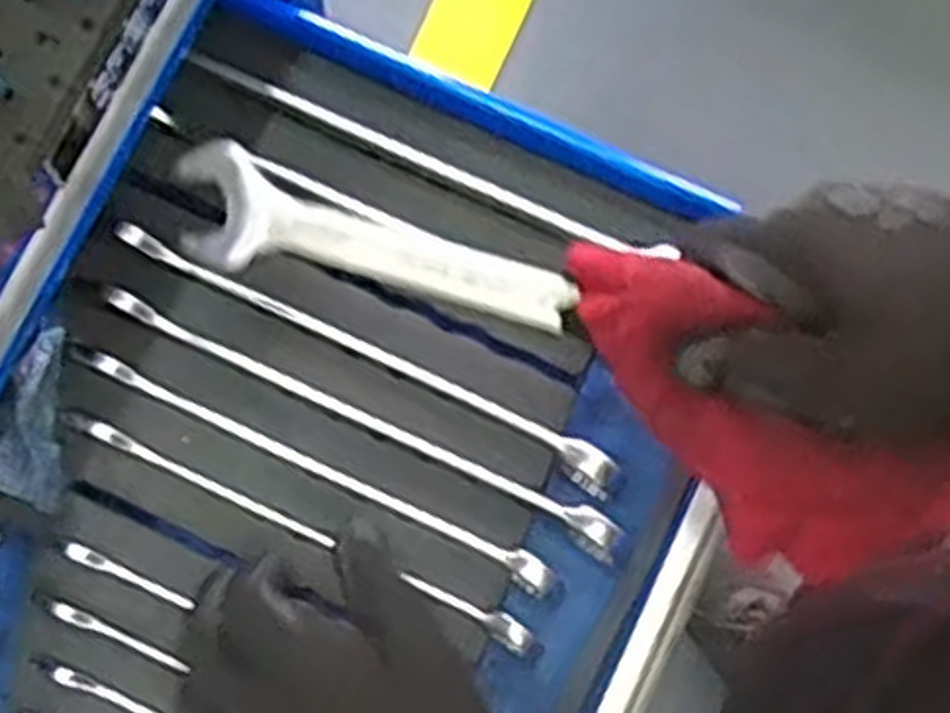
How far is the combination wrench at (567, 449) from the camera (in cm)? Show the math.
Edges: (128, 222), (616, 482)
True size across the view ~ 24.9 cm
Size in pixels = sqrt((616 - 128)**2 + (482 - 222)**2) = 553 px
Focal length ~ 1210 px
Depth = focal length * true size / size in pixels = 1210 * 24.9 / 553 = 54.5 cm
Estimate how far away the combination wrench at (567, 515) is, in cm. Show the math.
Edges: (113, 287), (617, 544)
True size across the view ~ 25.1 cm
Size in pixels = sqrt((617 - 113)**2 + (544 - 287)**2) = 566 px
Depth = focal length * true size / size in pixels = 1210 * 25.1 / 566 = 53.7 cm
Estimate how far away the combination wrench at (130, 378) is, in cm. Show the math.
Edges: (77, 347), (551, 589)
True size across the view ~ 23.5 cm
Size in pixels = sqrt((551 - 77)**2 + (589 - 347)**2) = 532 px
Depth = focal length * true size / size in pixels = 1210 * 23.5 / 532 = 53.4 cm
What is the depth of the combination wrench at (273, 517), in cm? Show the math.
Edges: (73, 414), (534, 647)
True size across the view ~ 22.8 cm
Size in pixels = sqrt((534 - 73)**2 + (647 - 414)**2) = 517 px
Depth = focal length * true size / size in pixels = 1210 * 22.8 / 517 = 53.4 cm
